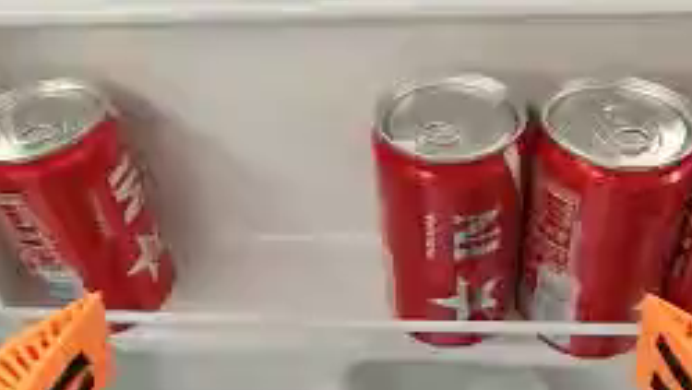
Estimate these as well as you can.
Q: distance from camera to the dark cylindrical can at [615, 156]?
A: ~21.8 cm
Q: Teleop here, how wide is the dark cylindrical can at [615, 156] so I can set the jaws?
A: ~5.2 cm
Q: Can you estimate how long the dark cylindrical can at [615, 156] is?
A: ~9.3 cm
